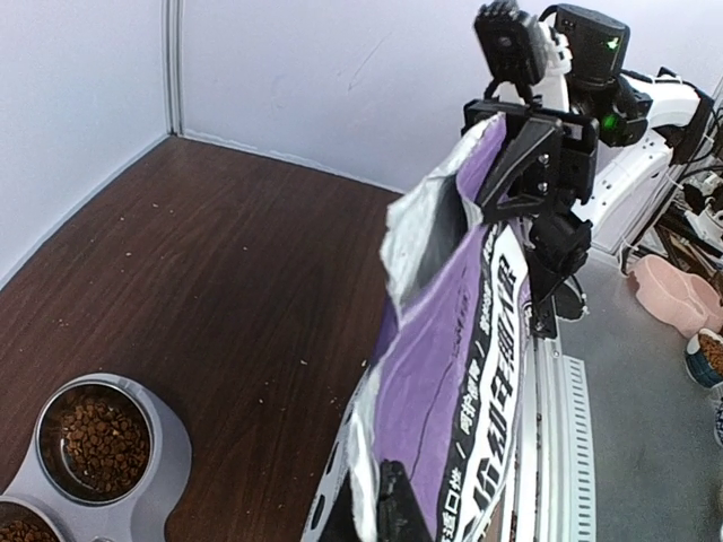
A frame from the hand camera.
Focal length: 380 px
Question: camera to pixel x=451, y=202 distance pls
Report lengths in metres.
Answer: 0.163

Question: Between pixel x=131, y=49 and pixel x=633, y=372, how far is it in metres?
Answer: 1.021

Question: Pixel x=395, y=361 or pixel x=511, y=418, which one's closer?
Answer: pixel x=395, y=361

